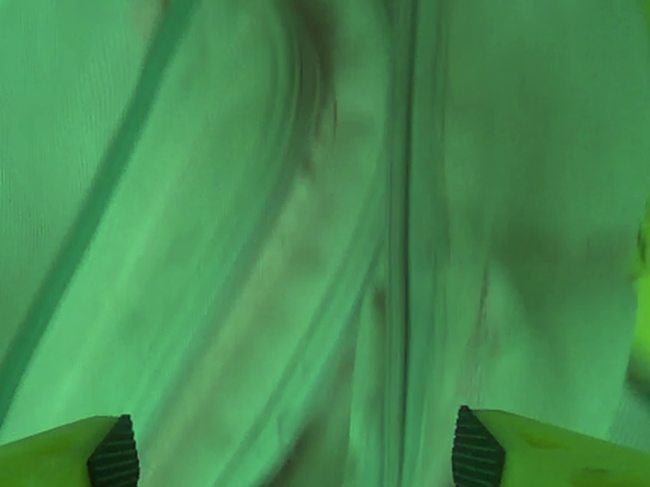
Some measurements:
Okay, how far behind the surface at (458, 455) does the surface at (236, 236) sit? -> roughly 67mm
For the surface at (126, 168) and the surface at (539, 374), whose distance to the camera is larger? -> the surface at (126, 168)
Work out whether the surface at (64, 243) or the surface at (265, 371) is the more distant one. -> the surface at (64, 243)
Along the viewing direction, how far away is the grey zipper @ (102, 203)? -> roughly 184mm
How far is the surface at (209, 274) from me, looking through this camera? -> roughly 167mm
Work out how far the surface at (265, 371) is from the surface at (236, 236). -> roughly 38mm
